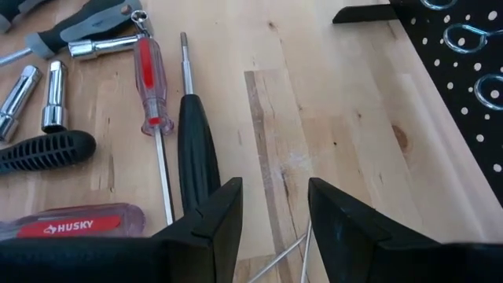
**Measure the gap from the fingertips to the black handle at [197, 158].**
91 millimetres from the fingertips.

